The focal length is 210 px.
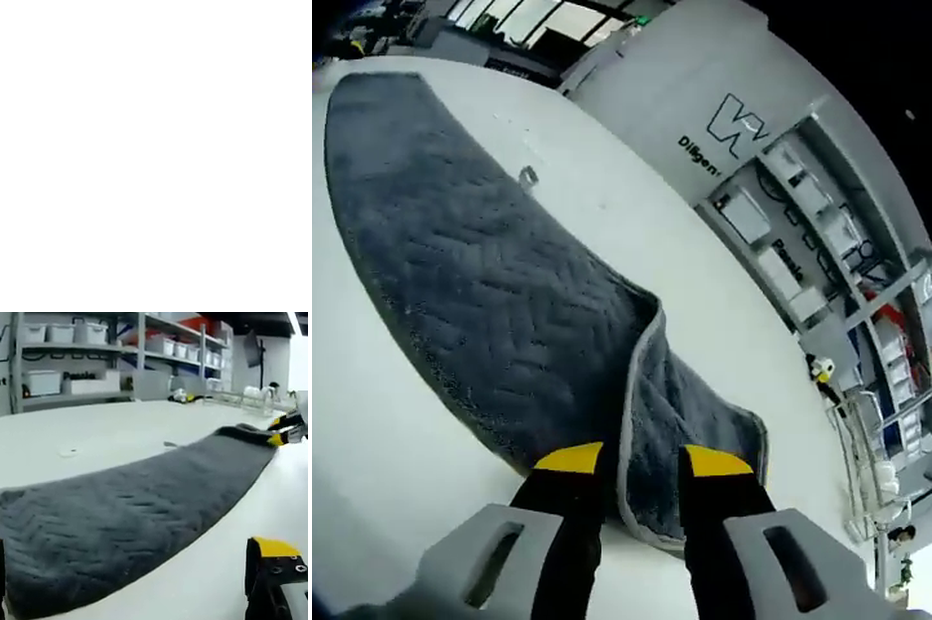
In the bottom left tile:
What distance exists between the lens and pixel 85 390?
88.14 inches

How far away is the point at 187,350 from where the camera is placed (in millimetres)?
3141

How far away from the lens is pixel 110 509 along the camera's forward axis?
21.5cm

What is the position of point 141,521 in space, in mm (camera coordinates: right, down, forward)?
(-11, 54, 202)

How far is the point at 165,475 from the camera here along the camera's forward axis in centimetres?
30.4

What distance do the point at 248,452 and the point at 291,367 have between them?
19.449 ft

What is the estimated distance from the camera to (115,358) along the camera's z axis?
2787 mm

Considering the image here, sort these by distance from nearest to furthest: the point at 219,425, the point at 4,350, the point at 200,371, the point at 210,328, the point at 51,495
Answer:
the point at 51,495, the point at 219,425, the point at 4,350, the point at 200,371, the point at 210,328

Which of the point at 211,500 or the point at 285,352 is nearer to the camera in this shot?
the point at 211,500

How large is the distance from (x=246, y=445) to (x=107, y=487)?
383mm

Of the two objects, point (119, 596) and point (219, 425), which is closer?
point (119, 596)

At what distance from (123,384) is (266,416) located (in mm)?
2141

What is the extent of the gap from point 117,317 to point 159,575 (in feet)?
10.621

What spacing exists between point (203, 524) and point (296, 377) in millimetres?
6128

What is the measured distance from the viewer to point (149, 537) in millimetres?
182

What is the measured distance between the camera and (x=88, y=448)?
0.423m

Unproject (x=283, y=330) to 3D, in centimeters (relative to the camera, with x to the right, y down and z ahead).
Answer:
(366.7, -343.1, 397.6)

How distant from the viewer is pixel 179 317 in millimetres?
3591

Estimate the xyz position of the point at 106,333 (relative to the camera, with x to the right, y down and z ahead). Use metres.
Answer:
(-0.641, -1.948, 2.608)

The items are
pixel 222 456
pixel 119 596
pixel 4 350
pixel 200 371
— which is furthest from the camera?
pixel 200 371

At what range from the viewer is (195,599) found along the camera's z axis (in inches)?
5.31

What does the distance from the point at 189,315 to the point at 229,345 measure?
126.5cm

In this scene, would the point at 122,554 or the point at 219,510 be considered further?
the point at 219,510
